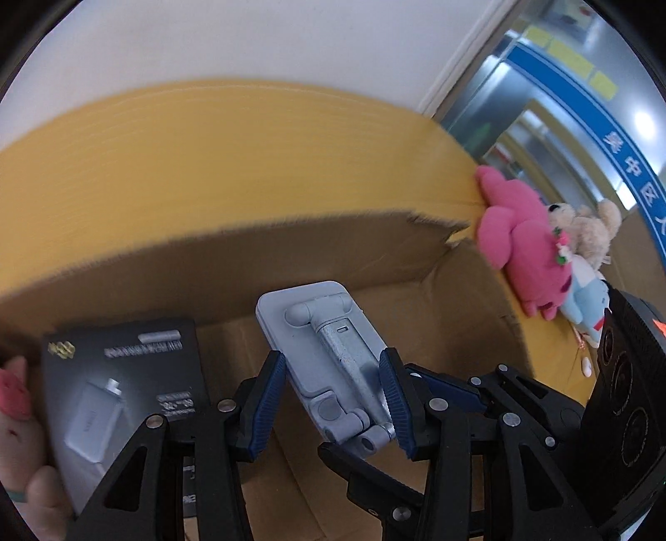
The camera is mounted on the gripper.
### Estimate depth: the point at column 241, row 441.
I'd say 6.4 cm.

### Please give distance of the black carton @ column 125, row 375 from the point at column 333, row 390.
Close to 10.4 cm.

### distance from camera to the point at column 457, row 396?
12.4 cm or so.

### What is the distance between the camera and the open box @ column 479, row 291?
Estimated at 18.8 cm.

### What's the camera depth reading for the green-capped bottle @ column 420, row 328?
I can't tell, because I don't see any green-capped bottle.

